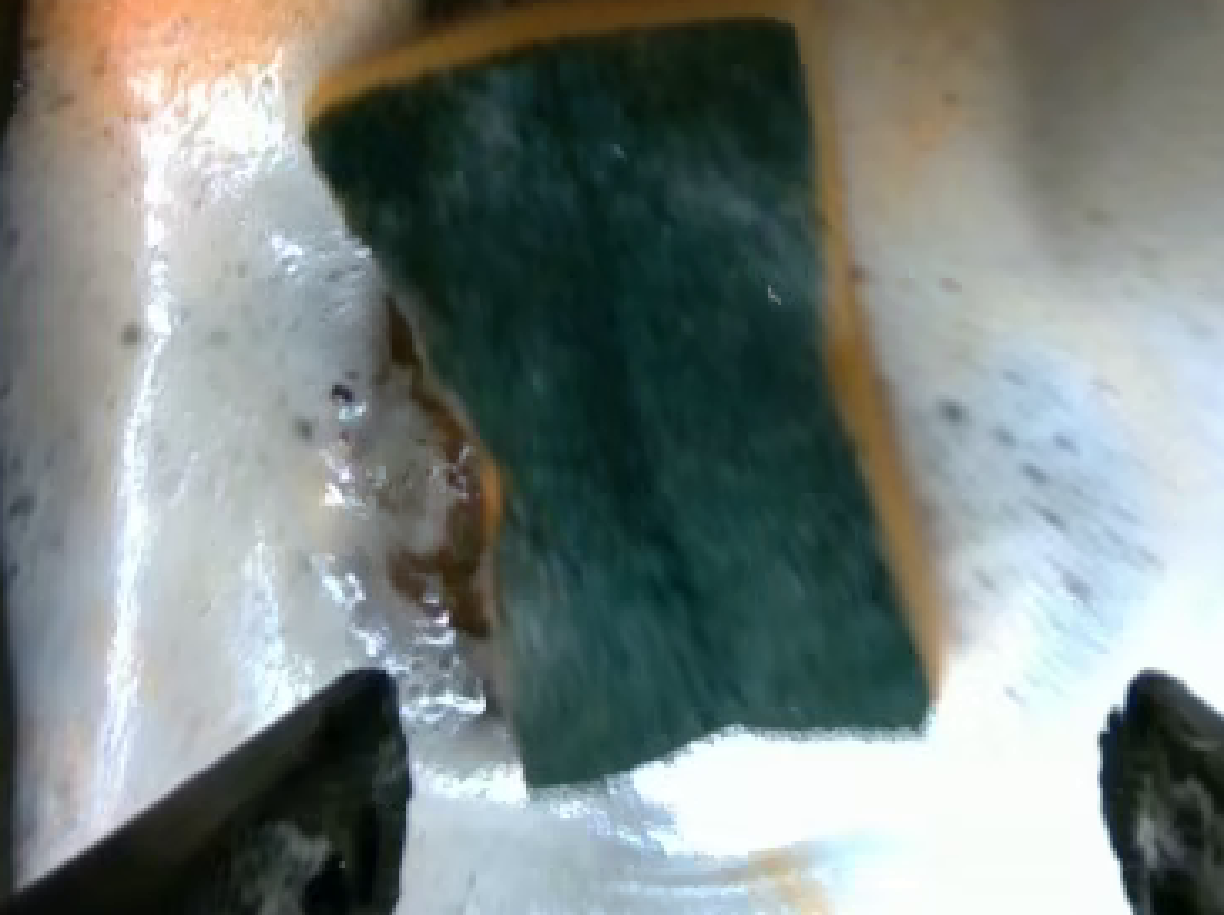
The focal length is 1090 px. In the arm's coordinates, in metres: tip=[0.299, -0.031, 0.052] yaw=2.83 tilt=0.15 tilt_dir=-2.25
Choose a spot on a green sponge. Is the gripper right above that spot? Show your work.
Green sponge: at (632, 397)
Spot straight below the gripper: (735, 566)
Gap right in the picture ≈ -0.011 m
Gap up in the picture ≈ 0.021 m
Picture right, in the arm's axes = (cos(yaw), sin(yaw)) = (cos(2.83), sin(2.83)) = (-0.952, 0.307)
Picture up, in the arm's axes = (-sin(yaw), cos(yaw)) = (-0.307, -0.952)
Move = gap right * picture right + gap up * picture up = -0.011 * (-0.952, 0.307) + 0.021 * (-0.307, -0.952) = (0.004, -0.023) m
New position = tip + move = (0.299, -0.031) + (0.004, -0.023) = (0.303, -0.054) m
Distance to move = sqrt(0.004^2 + (-0.023)^2) = 0.023 m
Lined up (within 0.02 m)? 0.023 >= 0.02, so no
